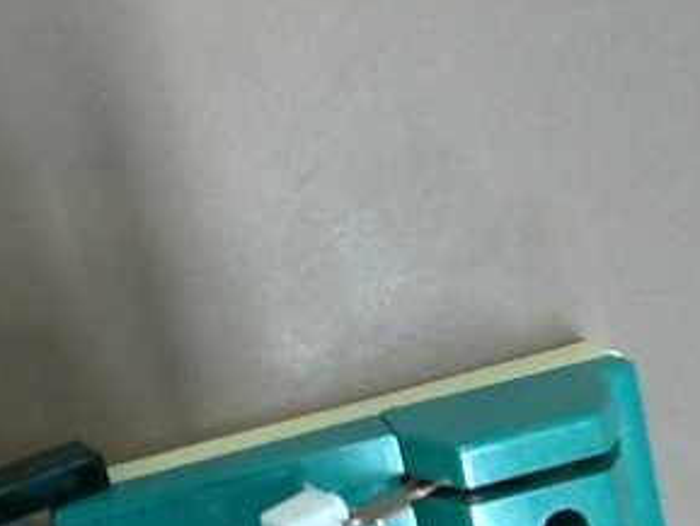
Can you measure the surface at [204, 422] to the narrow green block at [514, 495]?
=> 7.0 centimetres
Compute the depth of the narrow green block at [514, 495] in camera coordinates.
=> 16.8 centimetres
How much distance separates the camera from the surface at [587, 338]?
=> 21.9 centimetres
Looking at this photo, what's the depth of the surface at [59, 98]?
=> 19.6 centimetres
